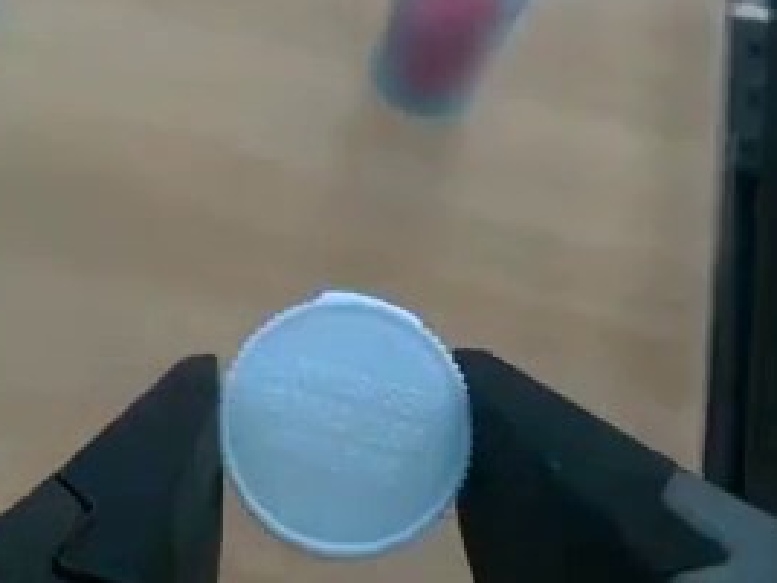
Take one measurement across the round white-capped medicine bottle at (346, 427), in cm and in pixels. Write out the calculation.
True size ≈ 2.7 cm
Edge pixels: (346, 291), (346, 558)
Apparent size = 558 - 291 = 267 px
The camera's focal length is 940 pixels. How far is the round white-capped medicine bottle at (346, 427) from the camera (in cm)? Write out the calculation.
Depth = focal length · true size / apparent size = 940 · 2.7 / 267 = 9.5 cm
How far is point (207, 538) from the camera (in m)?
0.09
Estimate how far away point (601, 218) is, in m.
0.19
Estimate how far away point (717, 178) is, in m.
0.20
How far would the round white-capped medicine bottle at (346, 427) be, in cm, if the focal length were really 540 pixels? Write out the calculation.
Depth = focal length · true size / apparent size = 540 · 2.7 / 267 = 5.5 cm
